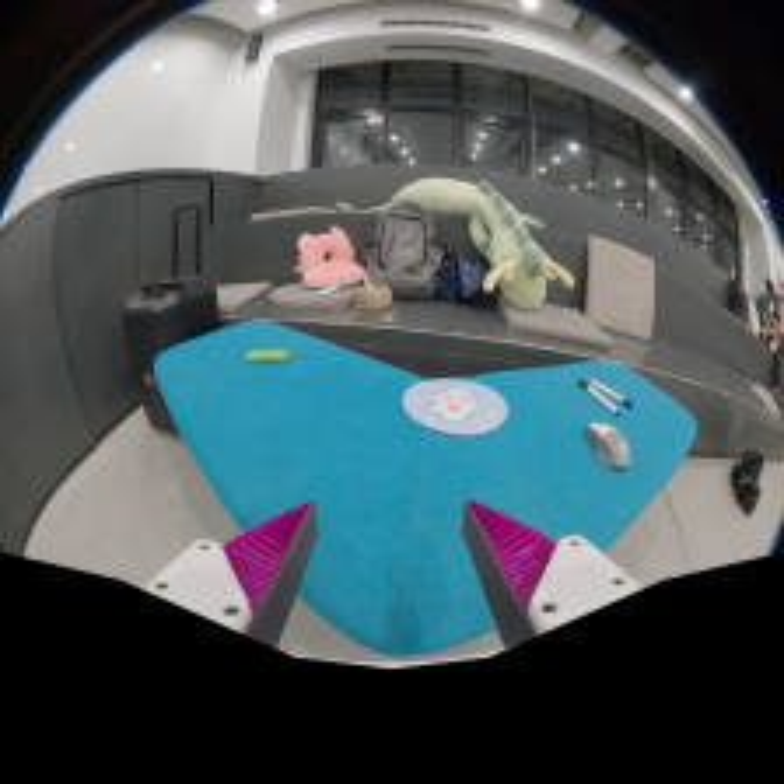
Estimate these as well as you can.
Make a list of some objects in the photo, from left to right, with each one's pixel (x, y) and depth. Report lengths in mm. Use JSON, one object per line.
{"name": "black suitcase", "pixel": [169, 313], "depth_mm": 729}
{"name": "gray cushion", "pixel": [229, 295], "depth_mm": 1252}
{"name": "gray cushion", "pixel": [292, 295], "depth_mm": 1196}
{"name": "pink plush pillow", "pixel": [327, 260], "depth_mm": 1390}
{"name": "gray backpack", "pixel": [404, 257], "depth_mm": 1240}
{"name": "round mouse pad", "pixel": [446, 404], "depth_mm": 566}
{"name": "dark blue bag", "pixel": [456, 278], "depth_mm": 1248}
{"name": "green dragon plush toy", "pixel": [523, 271], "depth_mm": 1040}
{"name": "gray cushion", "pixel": [551, 320], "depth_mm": 1095}
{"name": "computer mouse", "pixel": [610, 446], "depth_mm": 424}
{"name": "gray cushion", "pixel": [621, 281], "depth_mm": 1150}

